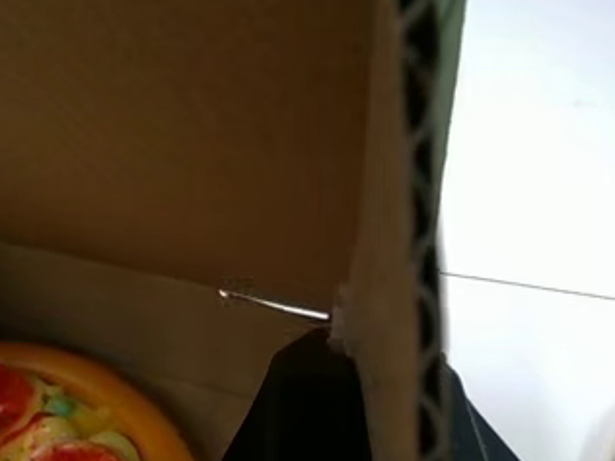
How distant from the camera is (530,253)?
33.2 cm

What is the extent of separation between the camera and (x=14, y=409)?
221mm

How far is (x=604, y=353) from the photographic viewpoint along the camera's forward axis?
0.286 metres

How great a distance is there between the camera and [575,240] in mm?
340

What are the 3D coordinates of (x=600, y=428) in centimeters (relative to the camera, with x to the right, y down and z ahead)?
(10.0, 6.8, 25.7)

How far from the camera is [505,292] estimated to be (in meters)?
0.311

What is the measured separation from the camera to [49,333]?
25.7 centimetres

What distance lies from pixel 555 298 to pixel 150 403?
0.558ft

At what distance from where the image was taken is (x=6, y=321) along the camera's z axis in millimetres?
261

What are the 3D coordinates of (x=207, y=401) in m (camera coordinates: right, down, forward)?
(-0.034, 0.057, 0.250)

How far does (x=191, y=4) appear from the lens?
7.1cm

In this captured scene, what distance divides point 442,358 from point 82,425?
0.610 ft

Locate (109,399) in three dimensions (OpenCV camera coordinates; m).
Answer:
(-0.061, 0.052, 0.229)

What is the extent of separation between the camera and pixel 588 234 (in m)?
0.343
